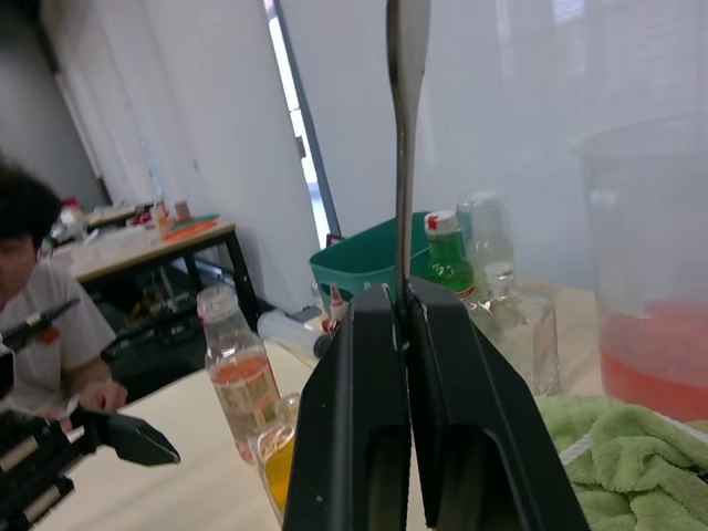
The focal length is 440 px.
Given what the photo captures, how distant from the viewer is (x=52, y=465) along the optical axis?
274 millimetres

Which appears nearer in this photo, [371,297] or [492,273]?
[371,297]

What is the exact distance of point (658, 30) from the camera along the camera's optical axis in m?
0.583

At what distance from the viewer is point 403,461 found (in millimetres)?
61

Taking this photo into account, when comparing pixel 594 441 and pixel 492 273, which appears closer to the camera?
pixel 594 441

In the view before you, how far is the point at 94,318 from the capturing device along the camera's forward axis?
3.505ft

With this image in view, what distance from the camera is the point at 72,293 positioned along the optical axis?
39.85 inches

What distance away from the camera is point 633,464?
30.8 cm

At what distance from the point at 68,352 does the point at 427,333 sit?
118.7 centimetres

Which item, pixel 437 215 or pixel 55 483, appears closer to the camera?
pixel 55 483

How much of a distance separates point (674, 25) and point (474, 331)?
2.353 feet

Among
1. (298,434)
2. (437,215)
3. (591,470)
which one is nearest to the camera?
(298,434)

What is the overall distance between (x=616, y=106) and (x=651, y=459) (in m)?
0.539

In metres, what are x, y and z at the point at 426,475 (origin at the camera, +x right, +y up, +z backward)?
(0.011, -0.032, -0.065)

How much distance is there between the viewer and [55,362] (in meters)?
0.996

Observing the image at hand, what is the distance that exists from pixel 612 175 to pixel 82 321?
3.676 ft

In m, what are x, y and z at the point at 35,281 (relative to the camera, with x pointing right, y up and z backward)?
(-0.702, -0.044, -0.946)

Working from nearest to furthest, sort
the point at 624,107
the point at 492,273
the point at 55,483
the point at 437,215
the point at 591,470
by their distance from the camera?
1. the point at 55,483
2. the point at 591,470
3. the point at 492,273
4. the point at 437,215
5. the point at 624,107

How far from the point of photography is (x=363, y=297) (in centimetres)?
8.0

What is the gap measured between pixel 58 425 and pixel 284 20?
1.336 metres

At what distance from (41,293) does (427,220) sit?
898mm

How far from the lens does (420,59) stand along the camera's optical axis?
75 millimetres

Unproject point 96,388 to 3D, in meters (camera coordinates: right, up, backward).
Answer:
(-0.533, -0.264, -0.890)
